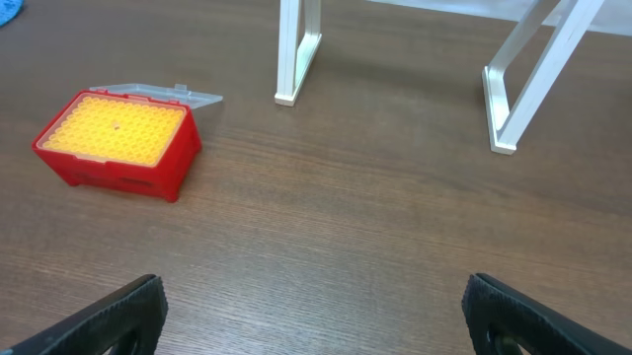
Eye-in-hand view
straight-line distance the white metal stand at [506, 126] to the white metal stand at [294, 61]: 26.2 centimetres
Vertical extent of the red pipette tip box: 6.0 centimetres
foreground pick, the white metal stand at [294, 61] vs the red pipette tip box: the red pipette tip box
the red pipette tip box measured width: 9.8 centimetres
